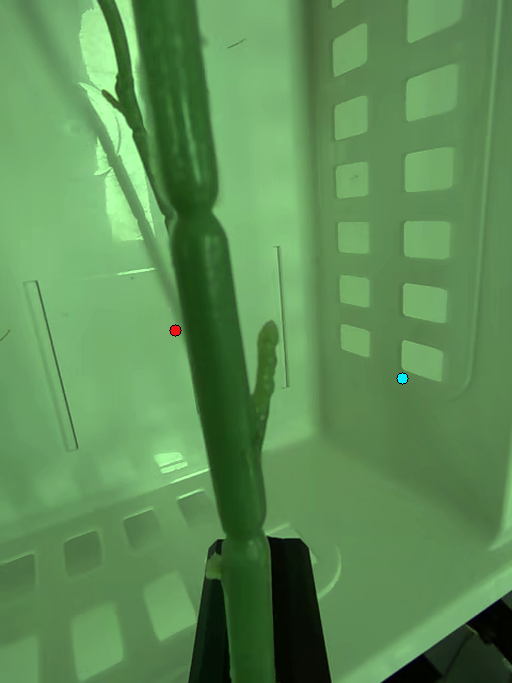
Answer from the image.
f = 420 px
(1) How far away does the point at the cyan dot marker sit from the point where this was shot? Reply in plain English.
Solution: Maybe 18.1 cm.
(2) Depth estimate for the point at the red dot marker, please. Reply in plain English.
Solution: 19.1 cm or so.
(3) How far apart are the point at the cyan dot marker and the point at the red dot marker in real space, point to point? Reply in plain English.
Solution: Just about 10.3 cm.
